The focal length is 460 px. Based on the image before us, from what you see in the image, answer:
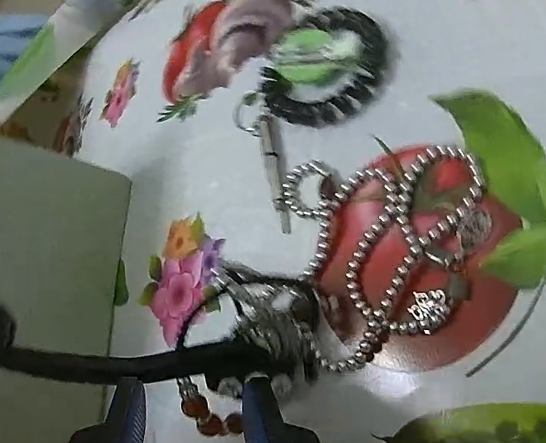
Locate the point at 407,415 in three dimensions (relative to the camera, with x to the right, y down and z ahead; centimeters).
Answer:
(3.9, 5.1, 11.3)

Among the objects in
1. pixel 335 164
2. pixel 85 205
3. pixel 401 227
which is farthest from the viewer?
pixel 85 205

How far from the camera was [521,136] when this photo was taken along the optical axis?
0.114 m

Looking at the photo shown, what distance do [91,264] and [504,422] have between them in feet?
0.670

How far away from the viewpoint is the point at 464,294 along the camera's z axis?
0.113 metres

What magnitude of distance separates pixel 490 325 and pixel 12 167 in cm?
21.7

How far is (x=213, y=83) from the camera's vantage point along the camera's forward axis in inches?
8.47

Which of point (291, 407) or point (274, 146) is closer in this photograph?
point (291, 407)

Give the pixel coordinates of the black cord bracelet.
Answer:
(118,365)

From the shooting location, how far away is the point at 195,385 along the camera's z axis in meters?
0.167

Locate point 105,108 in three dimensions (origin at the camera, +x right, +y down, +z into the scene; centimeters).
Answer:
(-12.2, -8.7, 31.9)

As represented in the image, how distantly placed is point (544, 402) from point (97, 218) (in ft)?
0.723

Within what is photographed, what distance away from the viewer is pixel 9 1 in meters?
0.546

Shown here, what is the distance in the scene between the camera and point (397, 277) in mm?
126

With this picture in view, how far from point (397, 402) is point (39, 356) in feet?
0.327

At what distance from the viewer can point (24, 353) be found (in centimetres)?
10.5

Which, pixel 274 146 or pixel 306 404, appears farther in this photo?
pixel 274 146

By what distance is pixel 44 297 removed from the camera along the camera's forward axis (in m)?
0.202
